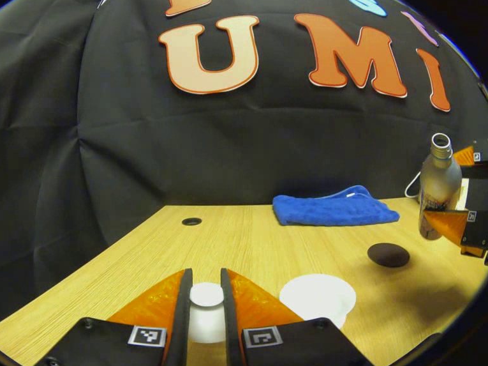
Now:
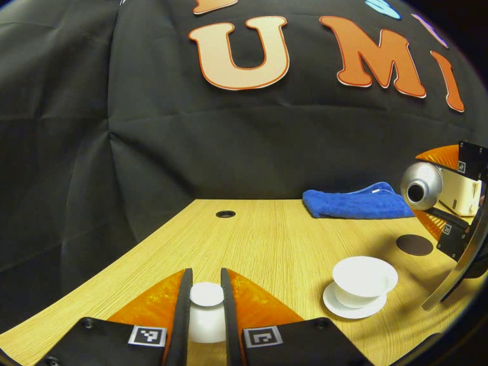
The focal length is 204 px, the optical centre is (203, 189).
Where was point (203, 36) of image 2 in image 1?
[173, 39]
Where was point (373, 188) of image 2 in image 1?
[348, 191]
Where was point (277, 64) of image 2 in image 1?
[246, 66]
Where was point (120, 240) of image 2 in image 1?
[92, 246]
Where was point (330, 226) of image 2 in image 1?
[297, 234]
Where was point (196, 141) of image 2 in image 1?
[163, 147]
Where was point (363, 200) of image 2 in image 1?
[336, 205]
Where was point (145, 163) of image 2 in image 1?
[113, 170]
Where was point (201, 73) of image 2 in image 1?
[168, 77]
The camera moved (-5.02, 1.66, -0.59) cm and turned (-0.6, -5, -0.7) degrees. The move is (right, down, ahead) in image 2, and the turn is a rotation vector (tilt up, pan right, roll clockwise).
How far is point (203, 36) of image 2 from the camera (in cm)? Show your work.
Match in image 1: (173, 39)
Lens distortion: too large to triangulate
Depth by eye ≈ 50.9 cm
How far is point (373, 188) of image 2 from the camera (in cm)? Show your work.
Match in image 1: (348, 191)
Lens distortion: too large to triangulate
Depth by eye ≈ 51.6 cm
